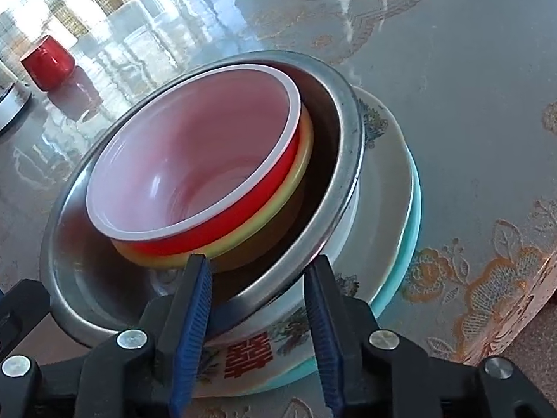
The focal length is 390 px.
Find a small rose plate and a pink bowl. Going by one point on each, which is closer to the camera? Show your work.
Small rose plate: at (263, 360), depth ≈ 13.1 cm
Pink bowl: at (203, 143), depth ≈ 22.1 cm
Compare the depths: 13.1 < 22.1
Closer: small rose plate
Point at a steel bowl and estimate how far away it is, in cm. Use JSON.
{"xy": [98, 292], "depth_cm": 16.9}
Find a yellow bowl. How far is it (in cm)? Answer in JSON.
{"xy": [246, 228], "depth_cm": 14.7}
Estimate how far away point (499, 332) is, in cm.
13.5
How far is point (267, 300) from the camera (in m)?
0.118
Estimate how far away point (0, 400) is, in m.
0.053
